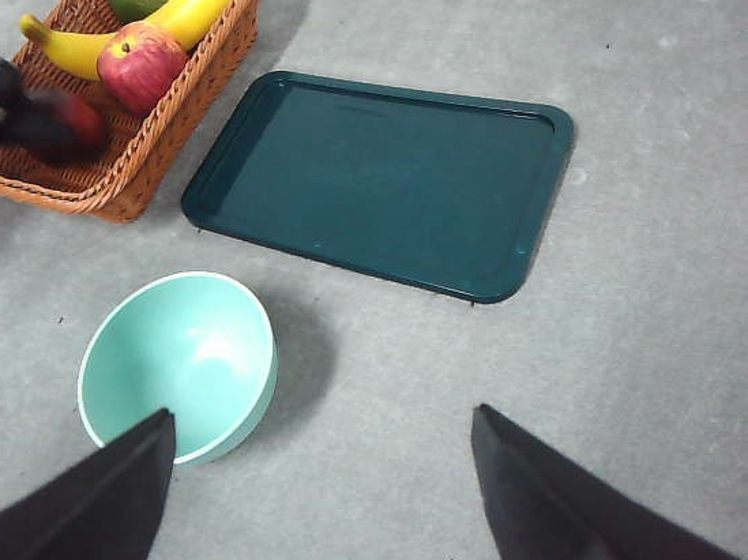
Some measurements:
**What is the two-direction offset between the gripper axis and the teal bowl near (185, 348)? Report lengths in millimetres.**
left by 92mm / down by 120mm

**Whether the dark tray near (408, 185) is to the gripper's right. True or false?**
true

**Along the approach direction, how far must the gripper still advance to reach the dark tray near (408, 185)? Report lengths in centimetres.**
33.2cm

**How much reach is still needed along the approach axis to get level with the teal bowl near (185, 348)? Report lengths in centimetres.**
26.4cm

